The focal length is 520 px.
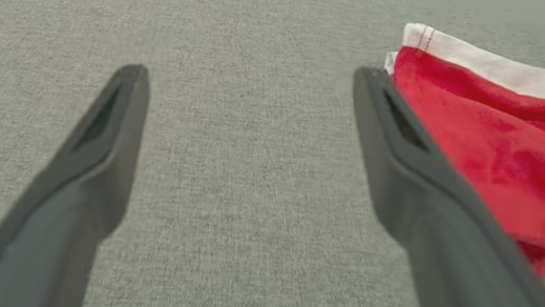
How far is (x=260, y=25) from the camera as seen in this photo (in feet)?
1.16

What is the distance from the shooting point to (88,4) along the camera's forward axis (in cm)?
33.7

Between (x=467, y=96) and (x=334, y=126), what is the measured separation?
8.3cm

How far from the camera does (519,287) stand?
0.07 metres

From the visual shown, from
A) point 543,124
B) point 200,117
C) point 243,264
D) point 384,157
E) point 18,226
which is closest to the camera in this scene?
point 18,226

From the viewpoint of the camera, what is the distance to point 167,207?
0.24 metres

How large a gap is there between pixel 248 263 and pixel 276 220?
0.03 metres

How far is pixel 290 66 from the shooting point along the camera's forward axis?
0.32 meters

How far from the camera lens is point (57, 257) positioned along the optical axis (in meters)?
0.07

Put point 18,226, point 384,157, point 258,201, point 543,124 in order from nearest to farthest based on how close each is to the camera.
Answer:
point 18,226 → point 384,157 → point 258,201 → point 543,124

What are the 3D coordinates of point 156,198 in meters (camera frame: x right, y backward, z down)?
(-0.053, -0.241, 0.020)

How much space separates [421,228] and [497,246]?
1.1cm

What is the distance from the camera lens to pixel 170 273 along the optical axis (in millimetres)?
221

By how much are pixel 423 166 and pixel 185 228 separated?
0.17 m

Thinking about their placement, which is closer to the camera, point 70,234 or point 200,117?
point 70,234

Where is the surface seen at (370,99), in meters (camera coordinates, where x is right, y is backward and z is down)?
(0.018, -0.098, -0.010)

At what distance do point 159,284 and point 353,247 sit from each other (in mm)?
87

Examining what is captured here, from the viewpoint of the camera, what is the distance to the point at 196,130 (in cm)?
27.2

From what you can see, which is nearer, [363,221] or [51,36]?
[363,221]

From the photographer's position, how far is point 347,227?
250mm

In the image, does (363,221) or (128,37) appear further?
(128,37)

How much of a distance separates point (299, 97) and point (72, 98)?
0.13 m

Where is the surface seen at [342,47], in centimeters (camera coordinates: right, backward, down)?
(4.9, -35.0, -7.3)
